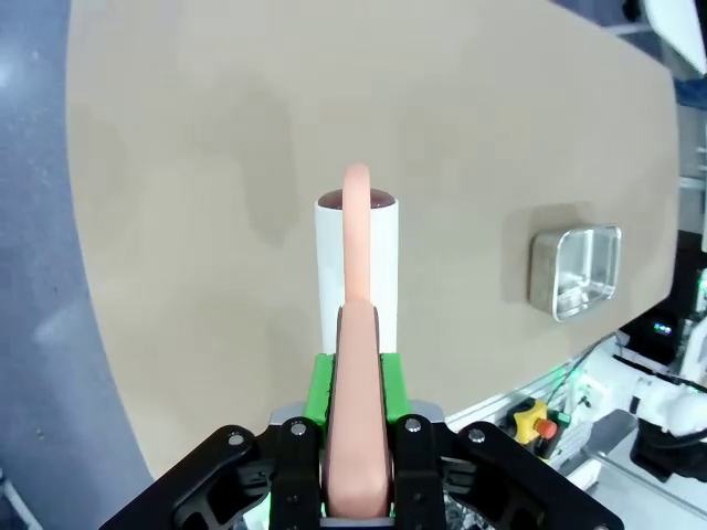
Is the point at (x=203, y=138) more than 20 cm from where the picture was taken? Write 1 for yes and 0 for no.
1
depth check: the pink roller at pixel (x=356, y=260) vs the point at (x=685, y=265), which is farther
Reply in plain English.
Probably the point at (x=685, y=265).
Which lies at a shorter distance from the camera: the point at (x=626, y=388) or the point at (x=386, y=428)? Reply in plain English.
The point at (x=386, y=428) is nearer.
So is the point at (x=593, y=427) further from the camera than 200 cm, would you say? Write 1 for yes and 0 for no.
0
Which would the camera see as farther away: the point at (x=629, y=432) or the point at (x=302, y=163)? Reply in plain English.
That would be the point at (x=629, y=432).
